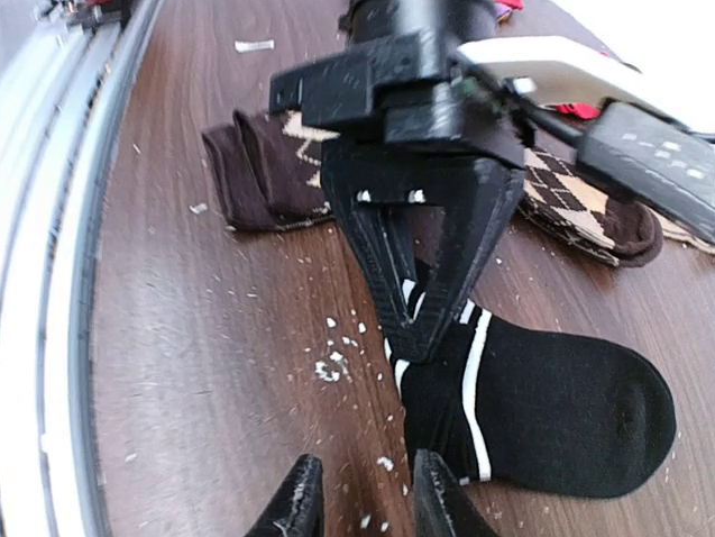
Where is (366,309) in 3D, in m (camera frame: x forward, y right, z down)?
(0.165, 0.004, 0.018)

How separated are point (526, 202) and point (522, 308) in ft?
0.21

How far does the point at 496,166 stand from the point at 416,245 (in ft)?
0.26

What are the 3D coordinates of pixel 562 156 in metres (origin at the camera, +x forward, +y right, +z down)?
(0.258, 0.159, -0.087)

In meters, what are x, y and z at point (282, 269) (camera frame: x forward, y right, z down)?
(0.167, -0.033, 0.000)

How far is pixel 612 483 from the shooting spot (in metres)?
0.13

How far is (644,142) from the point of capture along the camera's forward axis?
2.91 inches

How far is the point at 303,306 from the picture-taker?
0.524 ft

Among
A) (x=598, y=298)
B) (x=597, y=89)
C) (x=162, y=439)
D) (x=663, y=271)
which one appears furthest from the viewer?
(x=663, y=271)

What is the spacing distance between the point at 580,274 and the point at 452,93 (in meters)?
0.17

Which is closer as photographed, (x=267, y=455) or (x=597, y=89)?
(x=597, y=89)

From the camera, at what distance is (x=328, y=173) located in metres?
0.14

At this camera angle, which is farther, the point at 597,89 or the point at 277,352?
the point at 277,352

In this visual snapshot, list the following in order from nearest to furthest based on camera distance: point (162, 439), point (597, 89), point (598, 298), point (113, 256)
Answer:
point (597, 89) → point (162, 439) → point (113, 256) → point (598, 298)

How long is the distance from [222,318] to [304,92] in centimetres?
9.5

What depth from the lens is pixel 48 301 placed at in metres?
0.14

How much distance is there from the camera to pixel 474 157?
10.3 cm

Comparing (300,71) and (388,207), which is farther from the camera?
(388,207)

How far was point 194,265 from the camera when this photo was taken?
160mm

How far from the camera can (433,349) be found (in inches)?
5.50

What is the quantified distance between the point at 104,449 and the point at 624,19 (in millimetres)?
839

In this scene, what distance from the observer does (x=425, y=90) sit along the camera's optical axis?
0.273ft

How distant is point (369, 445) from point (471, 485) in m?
0.05
